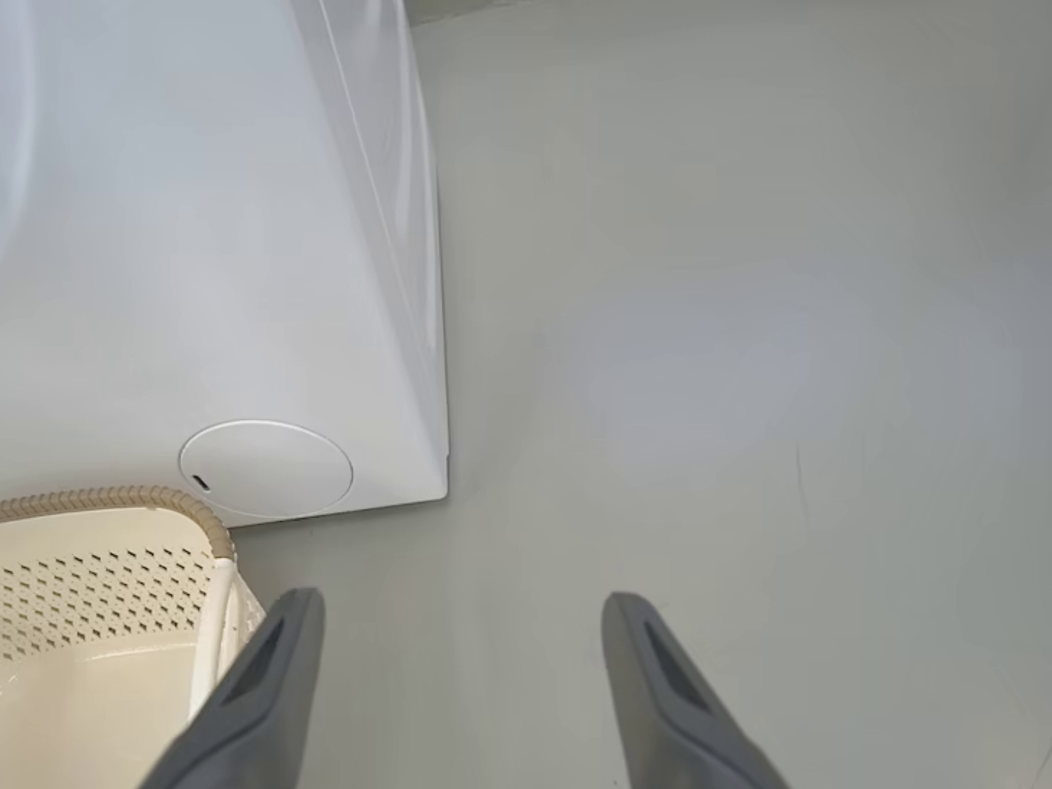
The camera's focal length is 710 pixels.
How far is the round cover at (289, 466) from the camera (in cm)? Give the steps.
Physical span ≈ 9.9 cm
Edges: (187, 479), (347, 460)
Span in pixels = √((347 − 187)² + (479 − 460)²) = 161 px
Depth = focal length × physical span ÷ span in pixels = 710 × 9.9 ÷ 161 = 43.7 cm
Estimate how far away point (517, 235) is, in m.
0.591
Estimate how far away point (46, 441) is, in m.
0.390
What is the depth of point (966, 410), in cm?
42.9
